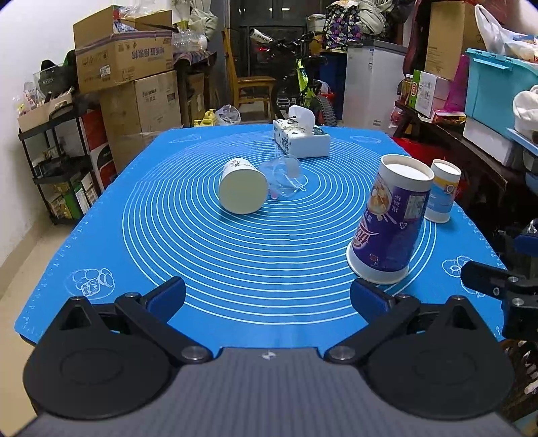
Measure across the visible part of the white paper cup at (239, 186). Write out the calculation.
True size ≈ 6.6 cm
Endpoints: (220, 181), (267, 193)
Apparent size = √((267 − 220)² + (193 − 181)²) = 49 px
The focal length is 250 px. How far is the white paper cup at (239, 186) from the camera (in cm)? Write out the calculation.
Depth = focal length × true size ÷ apparent size = 250 × 6.6 ÷ 49 = 33.7 cm
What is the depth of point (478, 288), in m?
0.117
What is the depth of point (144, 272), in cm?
26.3
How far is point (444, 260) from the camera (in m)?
0.273
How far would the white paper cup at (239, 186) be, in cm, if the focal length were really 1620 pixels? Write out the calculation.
Depth = focal length × true size ÷ apparent size = 1620 × 6.6 ÷ 49 = 218.2 cm
